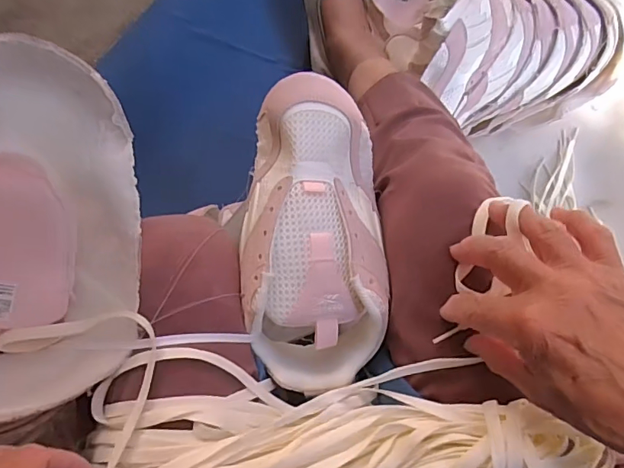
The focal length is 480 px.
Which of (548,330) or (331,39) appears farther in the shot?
(331,39)

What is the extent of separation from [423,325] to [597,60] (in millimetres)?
490

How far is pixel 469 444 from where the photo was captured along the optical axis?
290 mm

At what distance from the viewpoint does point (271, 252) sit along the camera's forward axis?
32.1 cm

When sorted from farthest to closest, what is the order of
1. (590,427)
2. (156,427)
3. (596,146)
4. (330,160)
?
(596,146)
(330,160)
(156,427)
(590,427)

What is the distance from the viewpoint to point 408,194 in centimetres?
35.4

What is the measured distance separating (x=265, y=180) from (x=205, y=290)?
9.0 cm

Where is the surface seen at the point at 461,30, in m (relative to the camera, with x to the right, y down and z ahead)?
(0.167, -0.227, 0.539)

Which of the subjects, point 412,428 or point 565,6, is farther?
point 565,6

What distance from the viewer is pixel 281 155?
0.348m

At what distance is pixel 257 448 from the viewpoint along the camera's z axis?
29.5 cm

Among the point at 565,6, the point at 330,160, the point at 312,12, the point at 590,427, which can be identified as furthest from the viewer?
the point at 312,12

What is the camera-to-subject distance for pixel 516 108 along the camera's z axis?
619 mm

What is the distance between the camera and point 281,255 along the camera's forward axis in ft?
1.057

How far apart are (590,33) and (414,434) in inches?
21.53

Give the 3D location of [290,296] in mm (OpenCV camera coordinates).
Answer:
(-14, 42, 323)

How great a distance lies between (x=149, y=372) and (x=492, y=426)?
0.207m

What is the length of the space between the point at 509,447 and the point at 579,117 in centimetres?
63.3

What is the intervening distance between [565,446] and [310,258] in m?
0.187

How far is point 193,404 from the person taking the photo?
0.298 m

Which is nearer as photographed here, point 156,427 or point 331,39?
point 156,427

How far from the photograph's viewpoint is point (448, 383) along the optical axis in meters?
0.320

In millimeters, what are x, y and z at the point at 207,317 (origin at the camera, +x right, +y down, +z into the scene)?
(-70, 56, 327)
